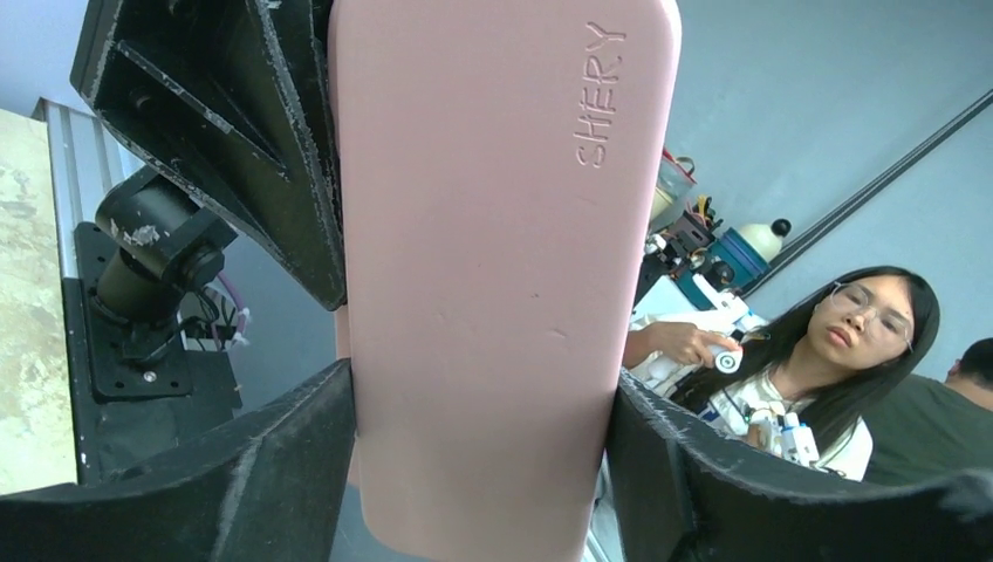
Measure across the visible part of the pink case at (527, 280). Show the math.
True span ~ 6.2 cm
Edge pixels: (348, 280), (635, 280)
Span in pixels = 635 - 348 = 287 px
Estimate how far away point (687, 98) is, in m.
2.687
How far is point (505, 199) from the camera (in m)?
0.099
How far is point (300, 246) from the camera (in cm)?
13.3
